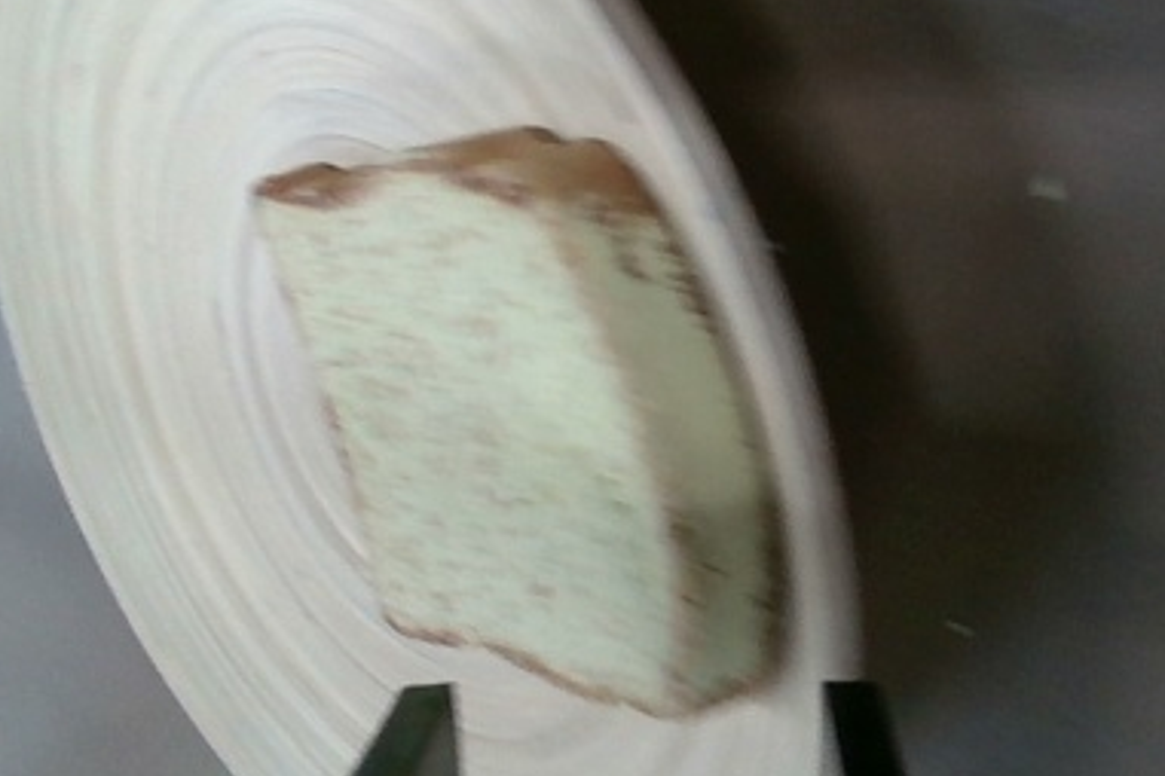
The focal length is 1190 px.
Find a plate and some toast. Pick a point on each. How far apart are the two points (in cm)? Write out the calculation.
Plate: at (188, 32), depth ≈ 28.9 cm
Toast: at (542, 459), depth ≈ 21.8 cm
Offset in the image plane ≈ 13.7 cm
Depth offset = 28.9 − 21.8 = 7.1 cm
Straight-line distance = √(offset in the image plane² + depth offset²) = √(13.7² + 7.1²) = 15.4 cm
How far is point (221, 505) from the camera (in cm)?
36.3
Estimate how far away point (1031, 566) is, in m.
0.212
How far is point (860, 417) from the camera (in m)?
0.227
